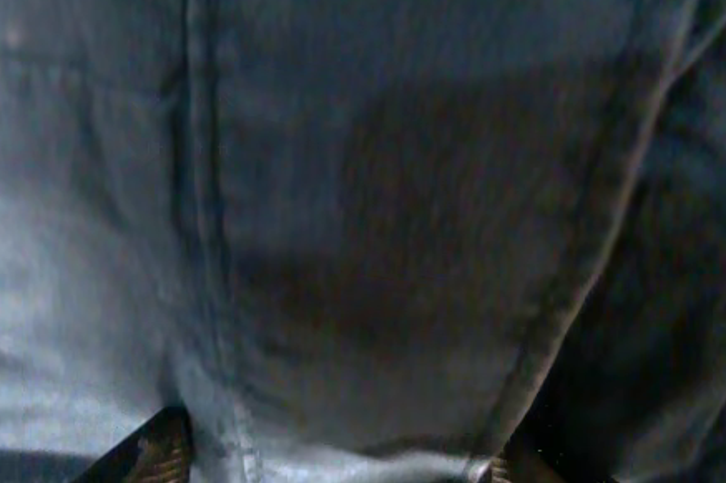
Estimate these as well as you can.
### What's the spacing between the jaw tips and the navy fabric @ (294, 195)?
It's 0.046 meters.

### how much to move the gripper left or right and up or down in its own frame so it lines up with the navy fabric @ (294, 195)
It's 0.006 meters to the left and 0.045 meters up in the gripper's frame.

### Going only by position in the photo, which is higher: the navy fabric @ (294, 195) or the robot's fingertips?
In the photo, the navy fabric @ (294, 195) appears higher than the robot's fingertips.

